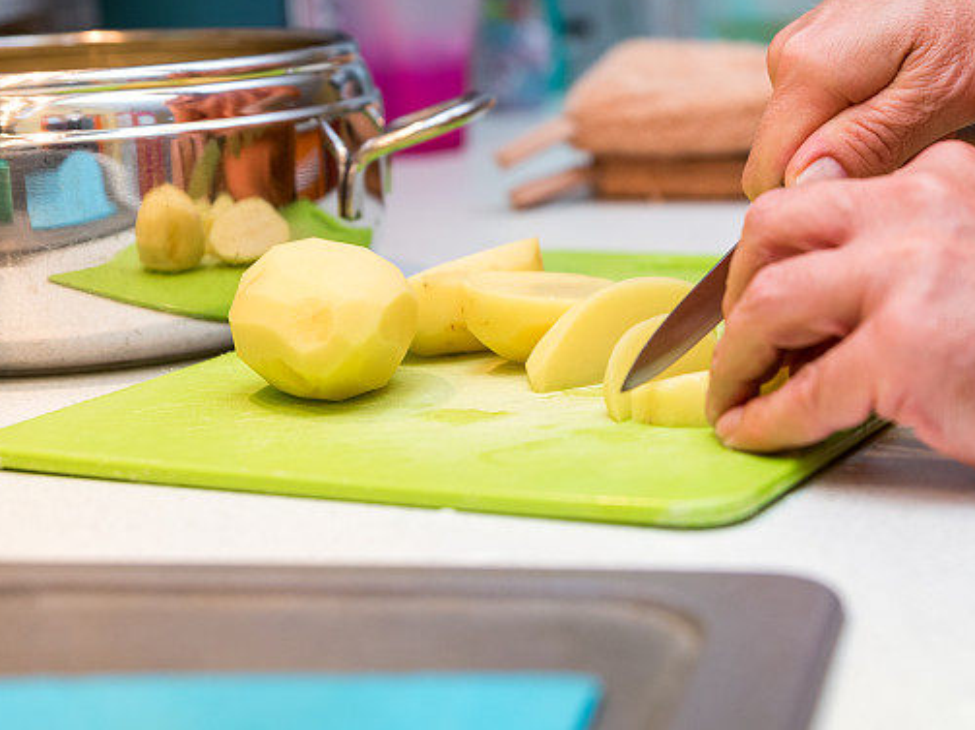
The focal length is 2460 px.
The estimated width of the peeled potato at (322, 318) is 6.4 cm.
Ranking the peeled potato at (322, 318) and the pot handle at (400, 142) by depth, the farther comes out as the pot handle.
